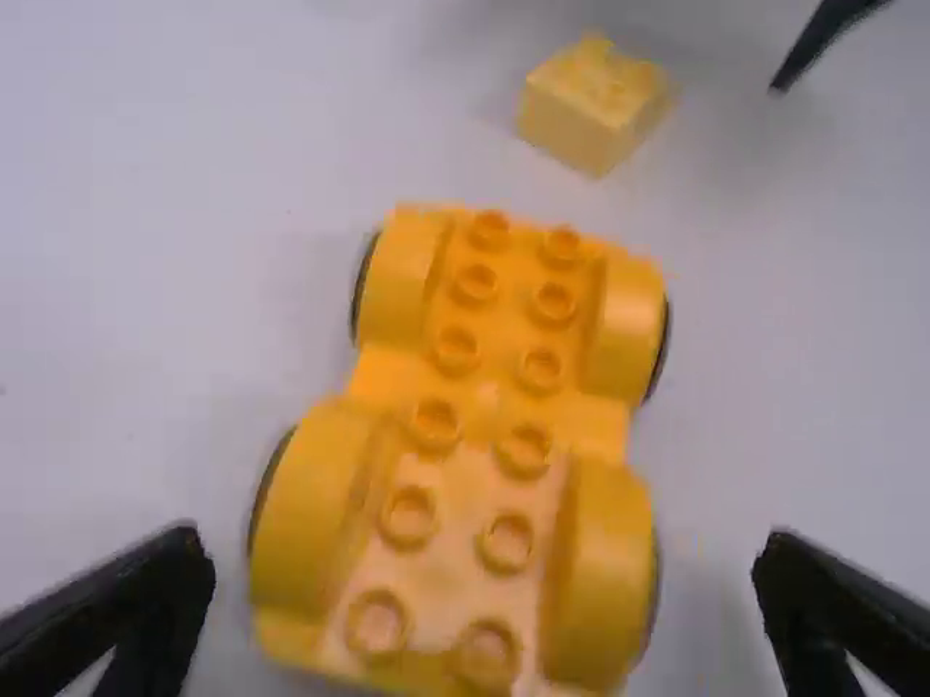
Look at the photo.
Operator: What distance is the block at 596,100 from the robot's fingertips?
Robot: 5.1 in
